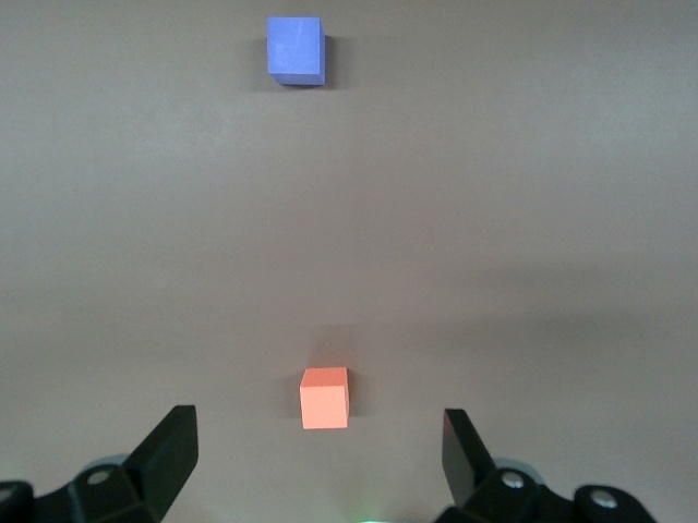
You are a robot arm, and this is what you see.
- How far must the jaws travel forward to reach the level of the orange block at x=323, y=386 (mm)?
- About 390mm.
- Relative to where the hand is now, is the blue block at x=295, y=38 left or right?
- The blue block at x=295, y=38? left.
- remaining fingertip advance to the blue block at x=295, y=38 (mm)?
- About 347mm, forward only.
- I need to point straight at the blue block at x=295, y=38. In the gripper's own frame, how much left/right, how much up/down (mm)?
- Move the gripper 50mm to the left and 277mm up.
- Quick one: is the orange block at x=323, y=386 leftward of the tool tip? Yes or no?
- Yes.
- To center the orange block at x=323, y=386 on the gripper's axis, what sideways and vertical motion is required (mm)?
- Go 24mm to the left and 152mm down.
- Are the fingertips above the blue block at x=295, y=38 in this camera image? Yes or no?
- No.
